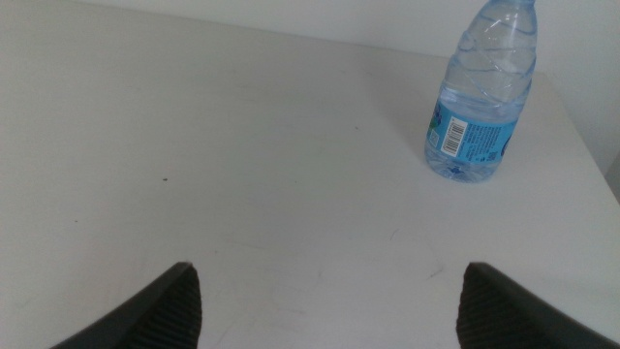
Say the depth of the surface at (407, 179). around 37.4 cm
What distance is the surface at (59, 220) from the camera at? around 30.5 cm
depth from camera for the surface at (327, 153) around 39.5 cm
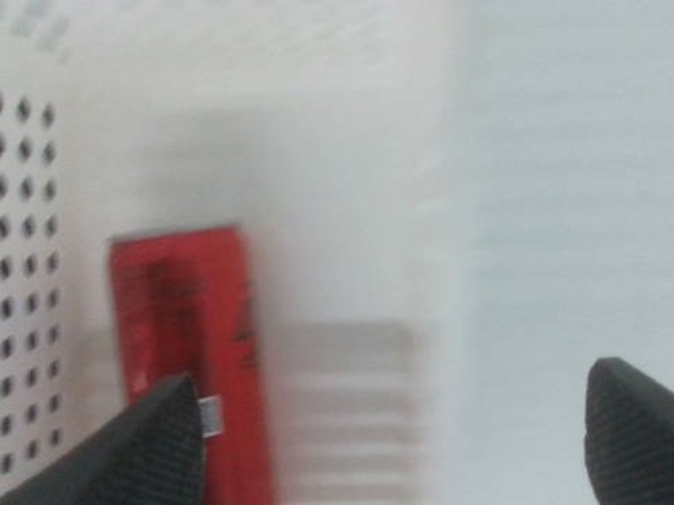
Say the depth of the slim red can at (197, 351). around 23.2 cm
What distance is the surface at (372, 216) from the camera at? around 29.3 cm
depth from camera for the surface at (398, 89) around 29.4 cm
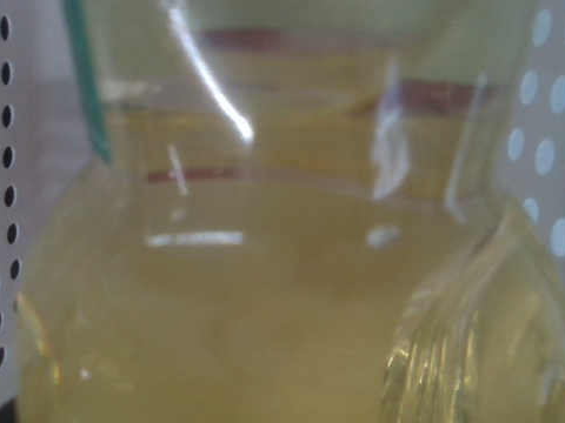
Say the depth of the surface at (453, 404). around 9.2 cm
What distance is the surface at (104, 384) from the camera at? around 8.5 cm
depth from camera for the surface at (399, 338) around 12.7 cm
